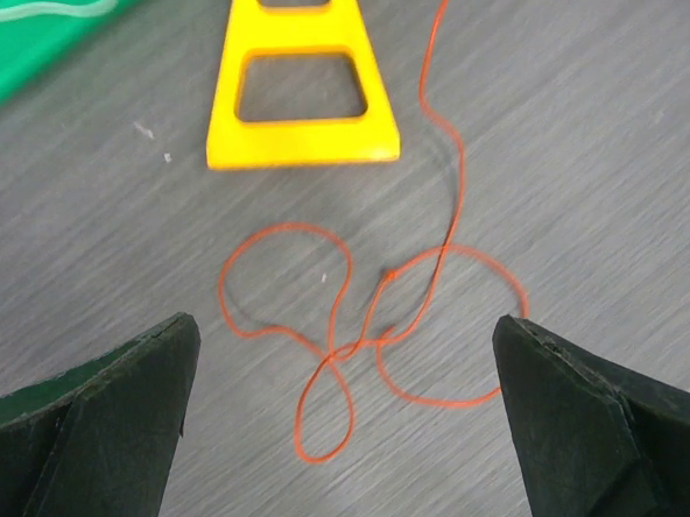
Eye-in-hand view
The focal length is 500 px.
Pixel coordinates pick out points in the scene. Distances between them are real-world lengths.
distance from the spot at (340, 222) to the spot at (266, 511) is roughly 17.1 cm
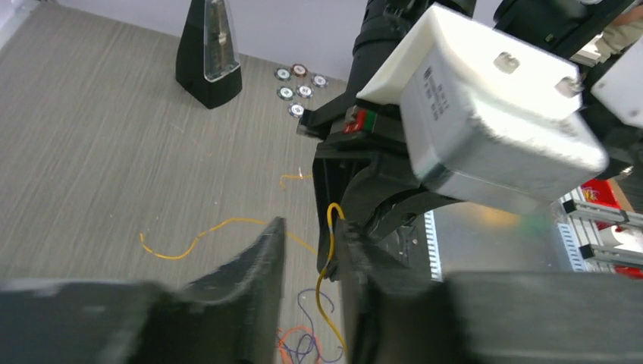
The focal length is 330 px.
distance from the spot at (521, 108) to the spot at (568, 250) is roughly 84.3 cm
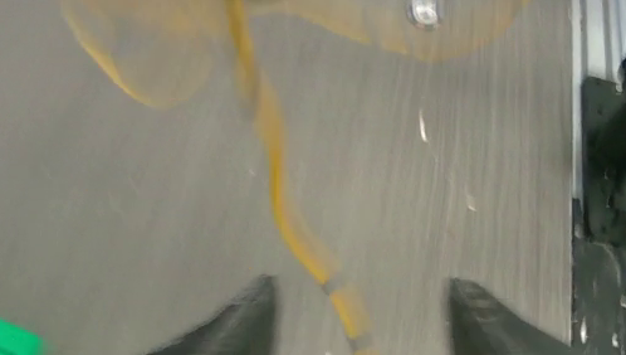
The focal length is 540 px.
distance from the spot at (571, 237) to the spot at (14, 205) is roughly 46.2 cm
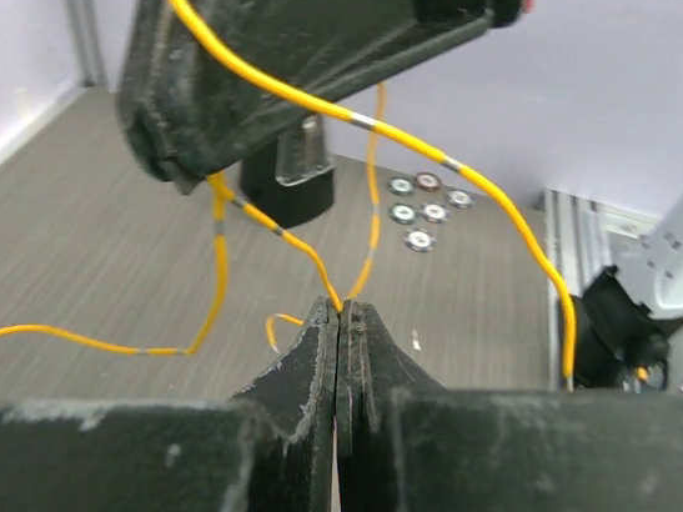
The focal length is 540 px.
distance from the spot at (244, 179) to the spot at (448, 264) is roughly 28.6 cm
